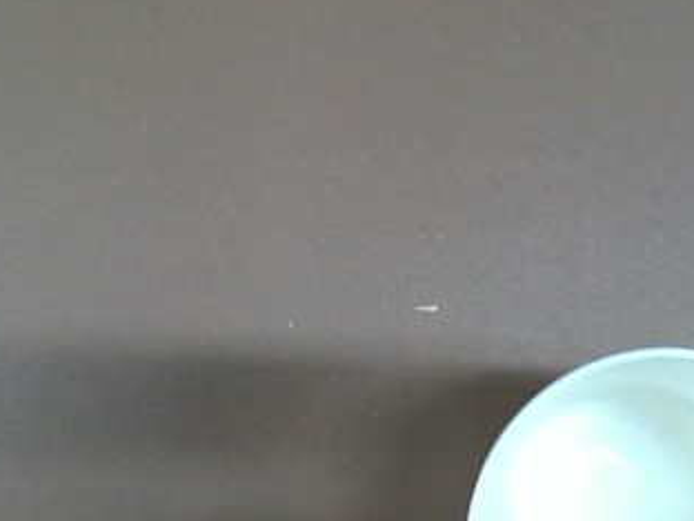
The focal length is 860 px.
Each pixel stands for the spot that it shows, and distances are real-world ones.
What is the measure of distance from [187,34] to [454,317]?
0.367 ft

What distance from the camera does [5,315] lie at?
0.257 m

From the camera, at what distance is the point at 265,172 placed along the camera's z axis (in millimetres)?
253

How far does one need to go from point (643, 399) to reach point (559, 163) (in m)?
0.071

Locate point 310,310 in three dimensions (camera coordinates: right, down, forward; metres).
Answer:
(-0.010, 0.014, 0.246)

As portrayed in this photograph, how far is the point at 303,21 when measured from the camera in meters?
0.258

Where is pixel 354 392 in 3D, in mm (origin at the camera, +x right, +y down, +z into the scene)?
(2, 37, 241)

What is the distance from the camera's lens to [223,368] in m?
0.247

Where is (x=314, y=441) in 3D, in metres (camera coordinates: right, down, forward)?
(-0.009, 0.051, 0.241)

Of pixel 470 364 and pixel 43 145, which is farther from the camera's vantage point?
pixel 43 145

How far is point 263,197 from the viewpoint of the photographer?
9.94 inches

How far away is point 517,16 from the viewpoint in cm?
25.1

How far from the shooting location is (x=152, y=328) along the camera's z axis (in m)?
0.251

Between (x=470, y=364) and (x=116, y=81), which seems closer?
(x=470, y=364)

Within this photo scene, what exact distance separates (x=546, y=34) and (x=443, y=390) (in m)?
0.105

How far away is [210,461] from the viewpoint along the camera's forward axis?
0.799ft

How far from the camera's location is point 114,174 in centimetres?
25.9

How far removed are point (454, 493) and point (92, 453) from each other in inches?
4.08

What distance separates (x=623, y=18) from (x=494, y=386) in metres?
0.110

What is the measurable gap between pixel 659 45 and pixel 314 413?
143 mm

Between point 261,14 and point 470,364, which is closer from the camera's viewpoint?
point 470,364
